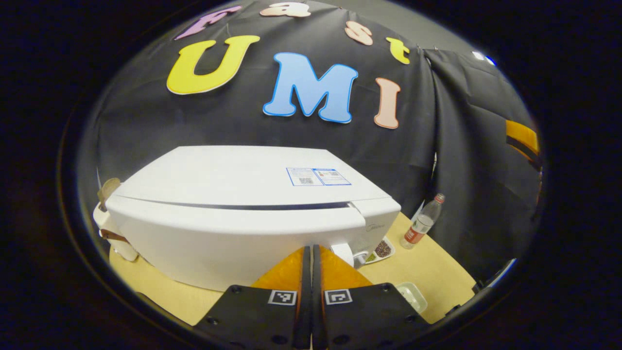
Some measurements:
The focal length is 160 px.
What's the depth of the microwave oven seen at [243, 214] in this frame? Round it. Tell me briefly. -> Depth: 13 cm.
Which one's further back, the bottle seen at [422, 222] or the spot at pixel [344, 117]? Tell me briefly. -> I think the spot at pixel [344, 117].
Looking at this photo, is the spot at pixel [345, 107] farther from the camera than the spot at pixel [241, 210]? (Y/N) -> Y
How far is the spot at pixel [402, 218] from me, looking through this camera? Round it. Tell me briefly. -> It's roughly 62 cm from the lens.
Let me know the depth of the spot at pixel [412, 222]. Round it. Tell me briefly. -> Approximately 59 cm.
